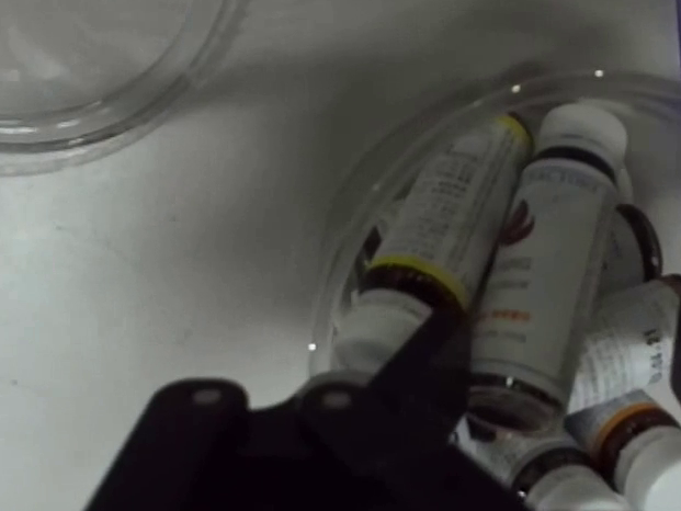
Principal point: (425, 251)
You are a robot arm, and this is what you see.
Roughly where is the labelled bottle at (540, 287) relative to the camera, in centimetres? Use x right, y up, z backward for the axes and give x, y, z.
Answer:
2.5, -0.8, -17.4
